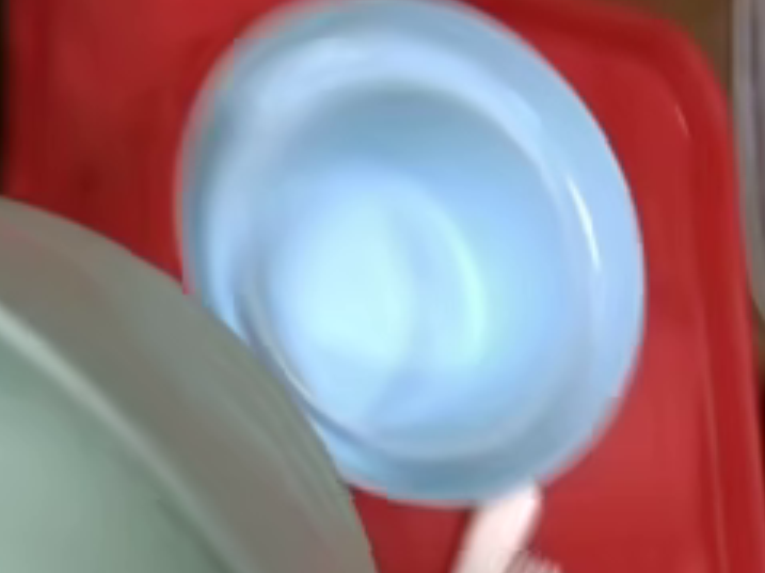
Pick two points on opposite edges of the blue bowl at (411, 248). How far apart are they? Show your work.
Physical size ≈ 18.6 cm
Opposite edges: (254, 32), (589, 444)
Apparent size = sqrt((589 - 254)^2 + (444 - 32)^2) = 531 px
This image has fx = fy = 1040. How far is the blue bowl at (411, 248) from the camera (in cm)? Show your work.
Depth = focal length * physical size / apparent size = 1040 * 18.6 / 531 = 36.4 cm
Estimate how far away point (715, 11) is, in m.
0.48
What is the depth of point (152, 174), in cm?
34.4
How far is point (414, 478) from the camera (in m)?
0.35
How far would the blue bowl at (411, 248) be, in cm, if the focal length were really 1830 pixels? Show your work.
Depth = focal length * physical size / apparent size = 1830 * 18.6 / 531 = 64.1 cm
